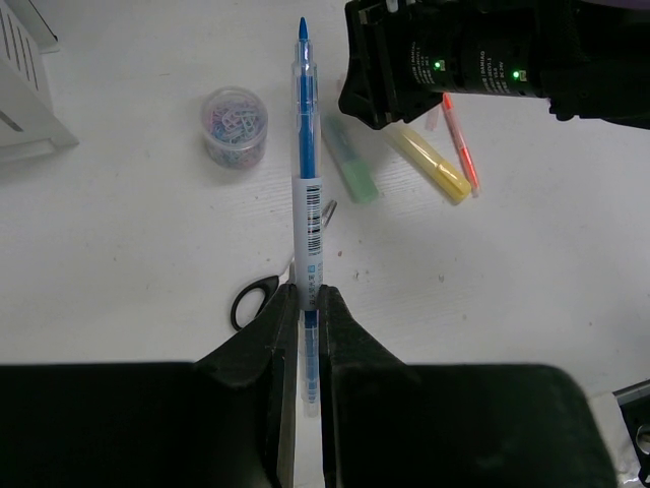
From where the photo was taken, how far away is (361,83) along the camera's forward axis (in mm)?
348

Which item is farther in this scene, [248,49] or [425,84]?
[248,49]

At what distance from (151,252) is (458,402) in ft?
1.223

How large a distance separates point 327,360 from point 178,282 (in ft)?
1.033

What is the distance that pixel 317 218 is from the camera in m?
0.132

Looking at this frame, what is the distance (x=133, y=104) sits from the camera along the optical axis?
1.268ft

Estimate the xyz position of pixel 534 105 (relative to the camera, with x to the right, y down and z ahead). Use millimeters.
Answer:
(249, -174, 474)

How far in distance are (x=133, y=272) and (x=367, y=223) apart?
226 millimetres

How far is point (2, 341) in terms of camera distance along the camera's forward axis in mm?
328

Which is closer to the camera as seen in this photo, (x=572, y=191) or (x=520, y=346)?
(x=520, y=346)

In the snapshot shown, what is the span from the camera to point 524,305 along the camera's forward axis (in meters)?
0.420

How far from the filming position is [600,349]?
0.426m

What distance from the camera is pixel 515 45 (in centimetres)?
22.9

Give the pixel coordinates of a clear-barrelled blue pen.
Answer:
[302,153]

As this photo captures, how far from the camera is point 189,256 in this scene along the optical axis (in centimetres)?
36.8

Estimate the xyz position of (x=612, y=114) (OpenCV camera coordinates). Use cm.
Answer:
(14.7, -7.0, 20.3)

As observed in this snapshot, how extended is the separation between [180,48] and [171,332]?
287mm

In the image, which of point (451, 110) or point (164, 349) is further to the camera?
point (451, 110)
